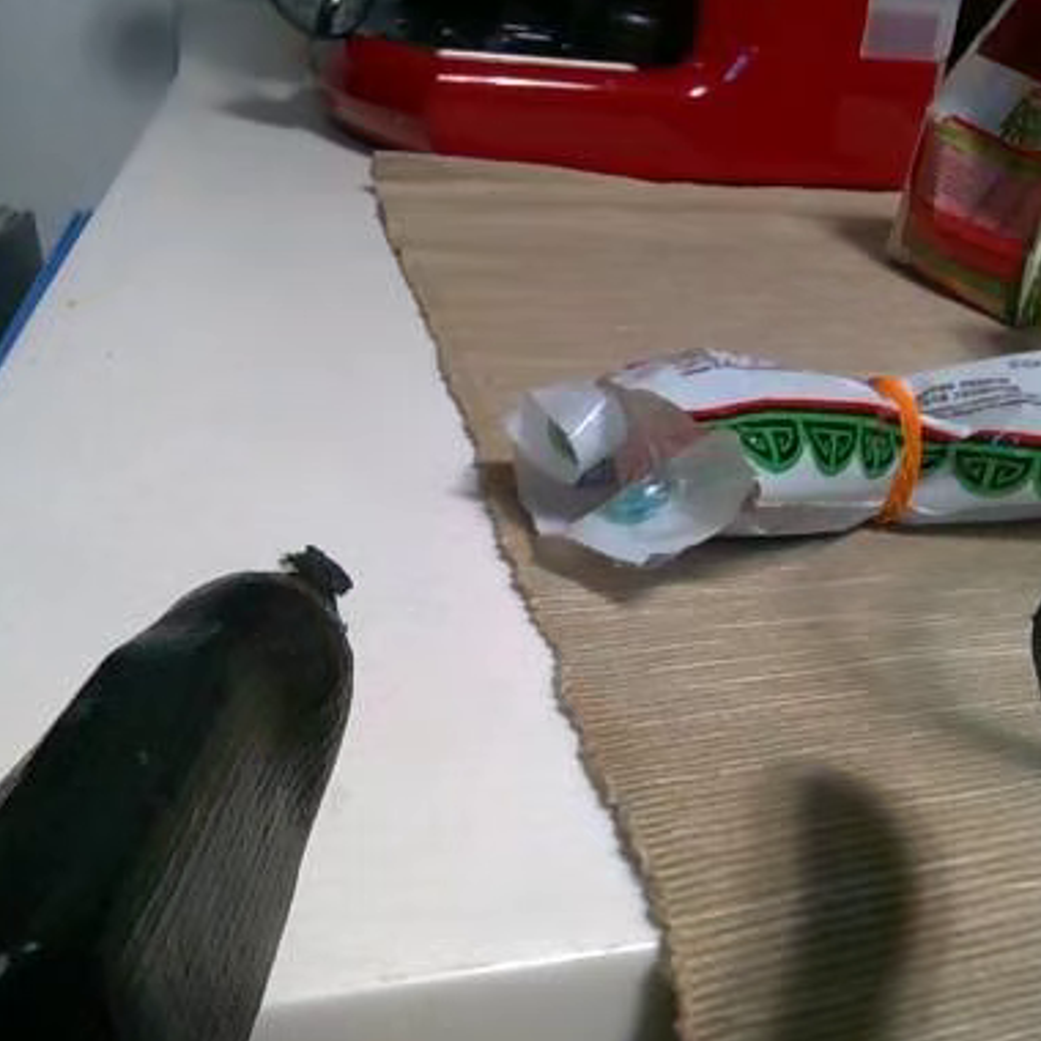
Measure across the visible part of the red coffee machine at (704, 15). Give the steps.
Physical span ≈ 26.2 cm
Edge pixels: (286, 15), (951, 15)
Span in pixels = 951 − 286 = 665 px
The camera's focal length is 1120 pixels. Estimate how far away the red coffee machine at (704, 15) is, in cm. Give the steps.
Distance = focal length × physical span / span in pixels = 1120 × 26.2 / 665 = 44.1 cm
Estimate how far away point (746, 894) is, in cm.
12.6
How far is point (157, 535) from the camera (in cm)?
17.7
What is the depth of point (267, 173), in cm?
38.5
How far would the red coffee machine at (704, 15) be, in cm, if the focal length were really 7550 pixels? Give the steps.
Distance = focal length × physical span / span in pixels = 7550 × 26.2 / 665 = 297.5 cm
